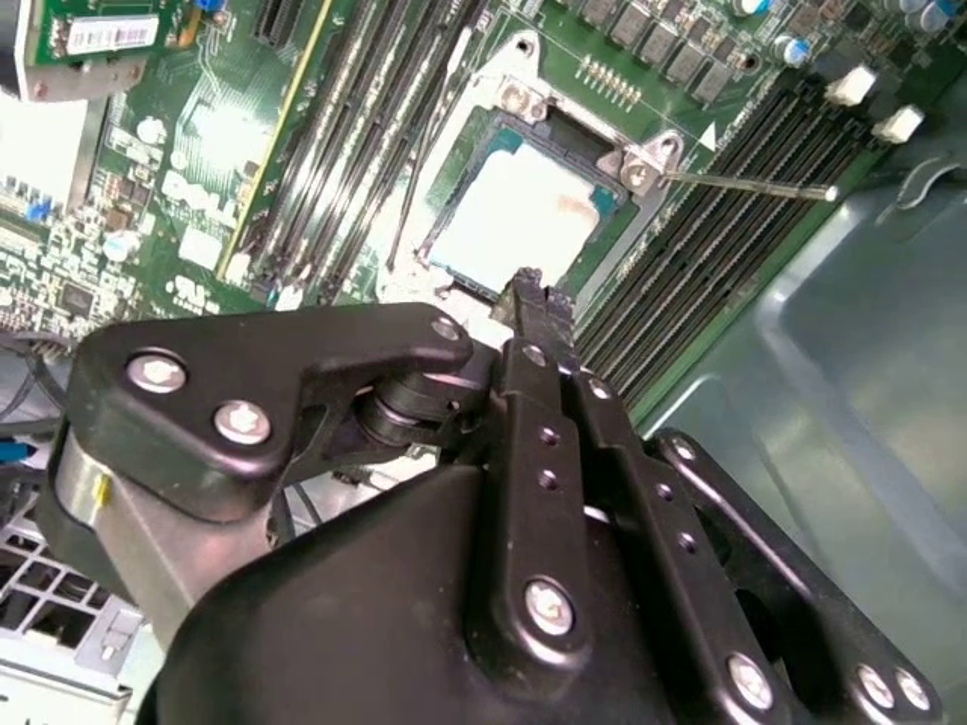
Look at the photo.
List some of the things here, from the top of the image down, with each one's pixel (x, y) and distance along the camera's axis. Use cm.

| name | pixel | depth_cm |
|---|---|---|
| blue capacitor | [792, 52] | 17.2 |
| white plastic connector | [848, 91] | 16.8 |
| white plastic connector | [898, 129] | 17.3 |
| green motherboard | [277, 154] | 17.4 |
| green circuit board | [192, 156] | 20.0 |
| blue capacitor | [118, 246] | 21.0 |

